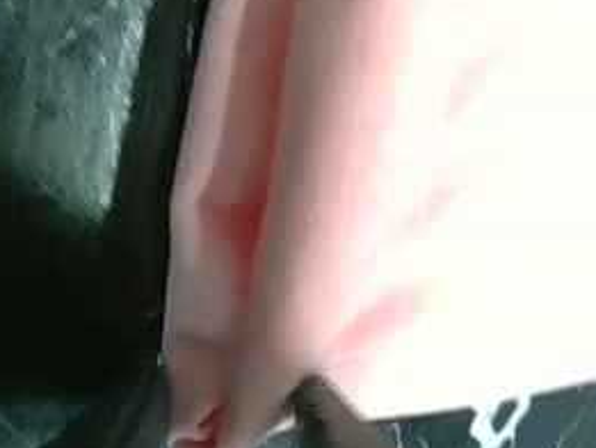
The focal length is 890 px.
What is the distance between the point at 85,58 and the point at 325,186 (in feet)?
0.13

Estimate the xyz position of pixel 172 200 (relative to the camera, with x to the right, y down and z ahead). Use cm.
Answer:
(-2.0, -0.4, 13.7)

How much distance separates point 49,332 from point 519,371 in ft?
0.40

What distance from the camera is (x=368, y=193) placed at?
0.475 ft

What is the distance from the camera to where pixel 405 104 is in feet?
0.47

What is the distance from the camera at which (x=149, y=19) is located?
0.406 feet

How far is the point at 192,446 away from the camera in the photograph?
6.08 inches

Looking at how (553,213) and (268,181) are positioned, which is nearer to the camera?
(268,181)

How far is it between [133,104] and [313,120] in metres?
0.03

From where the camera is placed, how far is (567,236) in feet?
0.65

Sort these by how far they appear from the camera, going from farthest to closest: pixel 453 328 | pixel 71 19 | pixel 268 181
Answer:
pixel 453 328 > pixel 268 181 > pixel 71 19

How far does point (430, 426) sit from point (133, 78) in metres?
0.12

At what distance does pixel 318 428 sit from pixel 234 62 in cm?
5.4

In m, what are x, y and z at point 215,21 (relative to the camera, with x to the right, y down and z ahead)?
(-0.012, -0.029, 0.129)

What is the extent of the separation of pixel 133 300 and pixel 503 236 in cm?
8.0

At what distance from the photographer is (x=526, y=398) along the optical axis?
23.2 centimetres

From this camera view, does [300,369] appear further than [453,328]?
No

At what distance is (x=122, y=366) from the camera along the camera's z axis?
0.473 ft

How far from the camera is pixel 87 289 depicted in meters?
0.13

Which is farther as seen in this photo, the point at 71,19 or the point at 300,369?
the point at 300,369

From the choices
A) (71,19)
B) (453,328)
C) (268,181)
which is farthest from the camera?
(453,328)

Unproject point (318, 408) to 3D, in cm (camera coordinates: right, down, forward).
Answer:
(0.3, 2.6, 12.4)

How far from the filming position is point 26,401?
0.443ft
